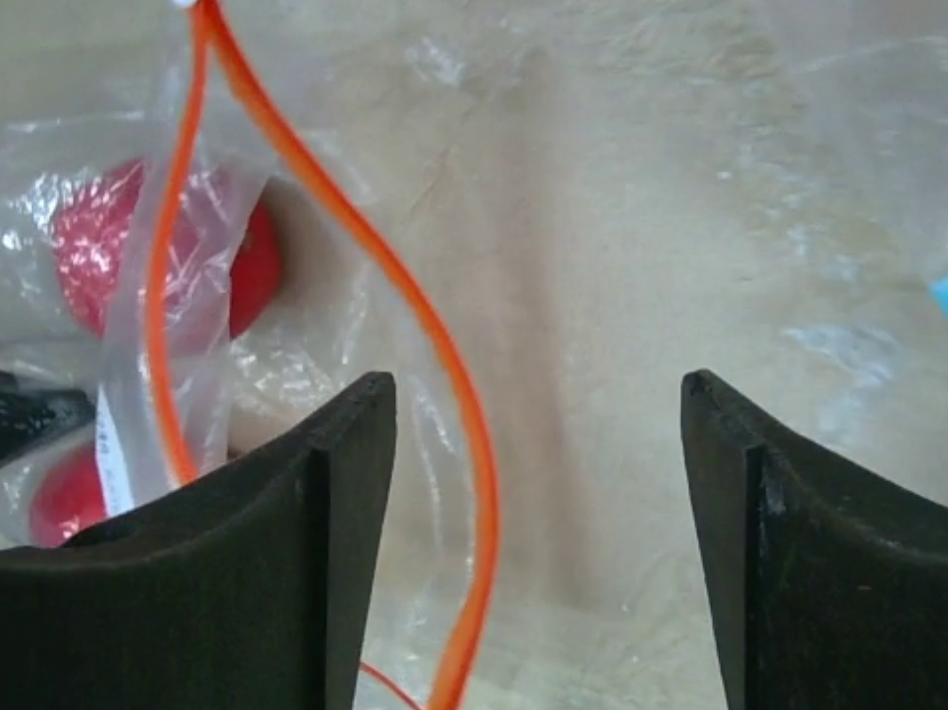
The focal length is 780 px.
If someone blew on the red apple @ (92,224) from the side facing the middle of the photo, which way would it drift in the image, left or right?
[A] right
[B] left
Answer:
B
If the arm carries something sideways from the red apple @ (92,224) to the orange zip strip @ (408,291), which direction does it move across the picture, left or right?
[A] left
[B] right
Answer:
B
